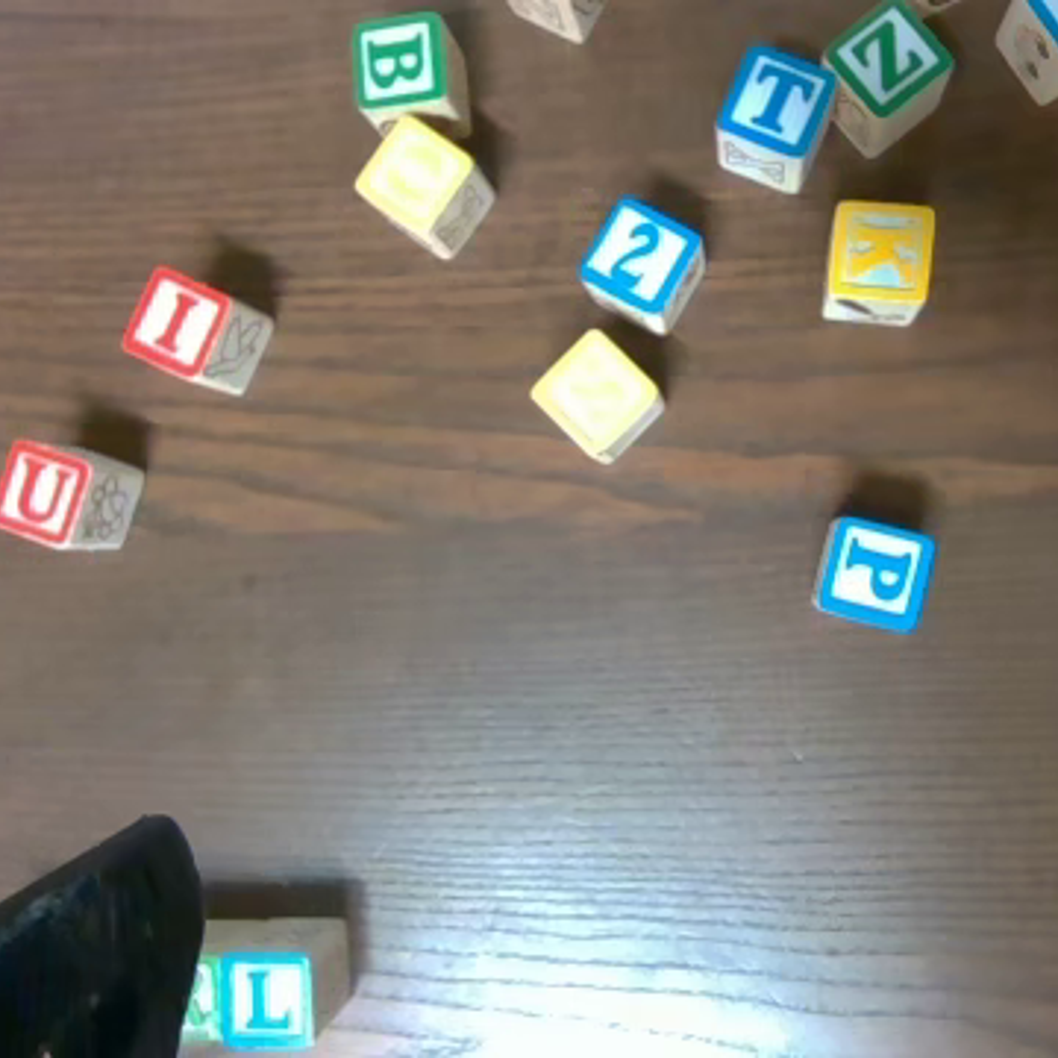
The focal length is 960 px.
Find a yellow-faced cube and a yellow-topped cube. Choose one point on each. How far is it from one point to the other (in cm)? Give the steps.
Yellow-faced cube: at (595, 395), depth ≈ 30.1 cm
Yellow-topped cube: at (424, 186), depth ≈ 30.8 cm
Offset in the image plane ≈ 8.8 cm
Depth offset = 30.8 − 30.1 = 0.7 cm
Total distance = √(offset in the image plane² + depth offset²) = √(8.8² + 0.7²) = 8.8 cm
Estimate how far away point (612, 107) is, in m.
0.34
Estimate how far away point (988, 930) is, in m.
0.31
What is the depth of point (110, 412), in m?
0.35
